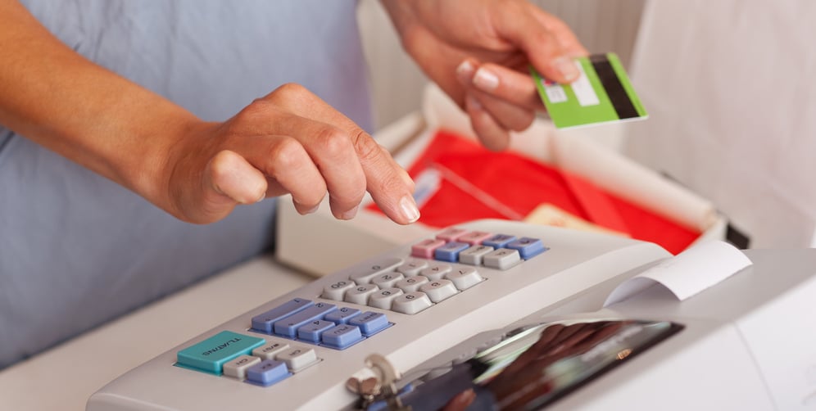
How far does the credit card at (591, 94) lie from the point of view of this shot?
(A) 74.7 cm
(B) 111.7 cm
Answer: A
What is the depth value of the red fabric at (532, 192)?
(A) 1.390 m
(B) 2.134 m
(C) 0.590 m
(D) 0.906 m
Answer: D
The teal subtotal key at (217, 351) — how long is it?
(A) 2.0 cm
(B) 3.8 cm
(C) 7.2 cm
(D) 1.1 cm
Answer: B
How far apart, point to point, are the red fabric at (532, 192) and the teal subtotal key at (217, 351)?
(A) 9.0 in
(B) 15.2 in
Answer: B
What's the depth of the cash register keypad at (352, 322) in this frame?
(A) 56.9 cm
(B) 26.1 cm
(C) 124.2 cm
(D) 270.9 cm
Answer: A
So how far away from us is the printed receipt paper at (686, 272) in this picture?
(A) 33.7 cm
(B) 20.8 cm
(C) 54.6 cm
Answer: C
